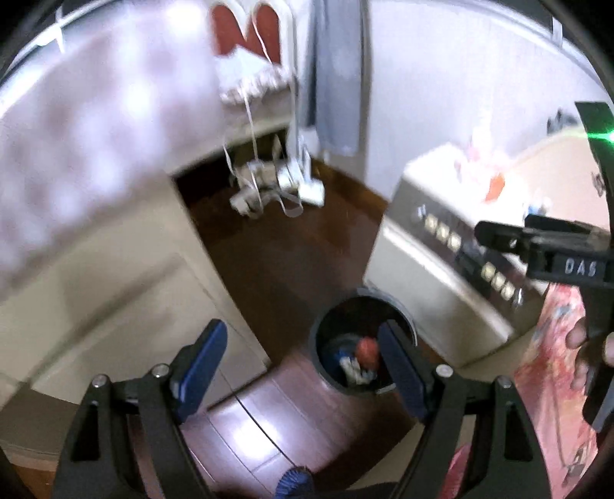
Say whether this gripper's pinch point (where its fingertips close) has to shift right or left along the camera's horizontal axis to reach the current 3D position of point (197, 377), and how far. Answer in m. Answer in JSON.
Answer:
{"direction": "left", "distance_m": 0.038}

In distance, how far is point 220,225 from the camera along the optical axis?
99.3 cm

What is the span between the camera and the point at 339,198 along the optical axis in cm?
108.6

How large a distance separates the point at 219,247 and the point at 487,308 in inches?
37.00

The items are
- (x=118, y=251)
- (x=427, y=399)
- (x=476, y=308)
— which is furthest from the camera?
(x=476, y=308)

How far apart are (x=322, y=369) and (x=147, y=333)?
33.8cm

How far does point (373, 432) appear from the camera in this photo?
0.524 meters

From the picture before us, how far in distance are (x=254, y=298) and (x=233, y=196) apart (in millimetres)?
584

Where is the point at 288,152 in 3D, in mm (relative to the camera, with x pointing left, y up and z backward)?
(65, 617, -1226)

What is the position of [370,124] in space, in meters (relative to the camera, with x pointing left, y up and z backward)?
(-0.277, 0.542, -0.777)

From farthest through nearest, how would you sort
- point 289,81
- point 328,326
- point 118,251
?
point 289,81
point 328,326
point 118,251

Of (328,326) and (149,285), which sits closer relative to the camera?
(149,285)

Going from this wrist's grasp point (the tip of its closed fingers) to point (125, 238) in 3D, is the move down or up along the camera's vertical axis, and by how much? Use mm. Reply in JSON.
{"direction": "up", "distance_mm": 52}

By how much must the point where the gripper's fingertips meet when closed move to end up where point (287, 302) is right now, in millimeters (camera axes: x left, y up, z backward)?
(41, -102, -651)

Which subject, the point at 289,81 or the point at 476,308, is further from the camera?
the point at 289,81

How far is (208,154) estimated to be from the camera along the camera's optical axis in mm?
870

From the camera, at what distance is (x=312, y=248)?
90.8cm

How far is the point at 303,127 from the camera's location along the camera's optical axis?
838 mm

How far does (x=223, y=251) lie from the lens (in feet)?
2.994

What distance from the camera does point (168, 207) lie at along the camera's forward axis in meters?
0.150

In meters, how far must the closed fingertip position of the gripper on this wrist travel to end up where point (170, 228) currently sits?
0.119

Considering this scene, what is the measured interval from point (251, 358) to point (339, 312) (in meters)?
0.234

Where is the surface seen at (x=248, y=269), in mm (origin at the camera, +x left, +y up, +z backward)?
(190, -28, -860)

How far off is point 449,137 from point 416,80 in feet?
0.717

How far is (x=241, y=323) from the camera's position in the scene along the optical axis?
0.345 m

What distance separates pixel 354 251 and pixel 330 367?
461mm

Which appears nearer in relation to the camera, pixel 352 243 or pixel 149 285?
pixel 149 285
